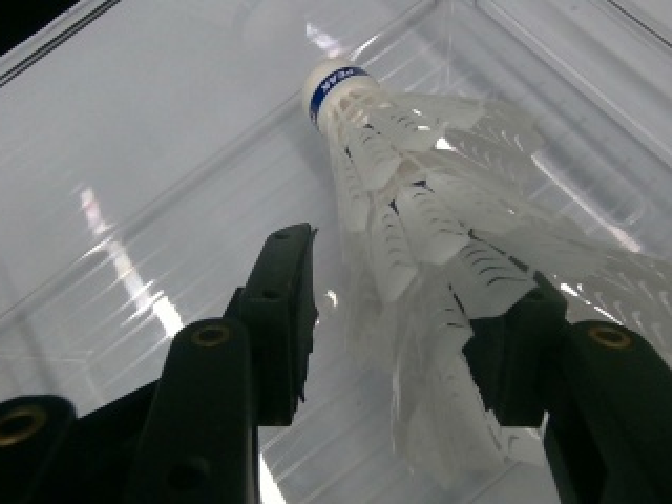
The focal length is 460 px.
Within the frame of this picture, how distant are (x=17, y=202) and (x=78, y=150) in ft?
0.113

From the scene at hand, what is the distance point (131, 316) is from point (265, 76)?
0.364 feet

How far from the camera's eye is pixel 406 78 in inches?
7.16

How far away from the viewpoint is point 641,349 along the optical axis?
6.7 centimetres

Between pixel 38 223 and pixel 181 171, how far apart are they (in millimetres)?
66

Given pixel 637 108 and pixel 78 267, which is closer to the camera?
pixel 637 108

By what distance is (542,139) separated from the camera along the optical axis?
165 mm

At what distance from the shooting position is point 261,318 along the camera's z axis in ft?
0.246

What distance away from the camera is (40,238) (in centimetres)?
19.2

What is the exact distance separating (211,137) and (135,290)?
0.069 metres

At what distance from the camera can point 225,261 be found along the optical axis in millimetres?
173

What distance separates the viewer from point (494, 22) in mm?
182

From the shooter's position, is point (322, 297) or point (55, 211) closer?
point (322, 297)

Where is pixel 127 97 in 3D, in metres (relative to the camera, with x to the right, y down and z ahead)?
(-0.093, -0.069, 0.205)

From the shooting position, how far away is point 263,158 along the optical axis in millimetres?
182

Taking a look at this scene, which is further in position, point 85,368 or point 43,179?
point 43,179

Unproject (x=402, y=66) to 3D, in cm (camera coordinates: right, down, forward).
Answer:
(2.7, -7.5, 18.4)

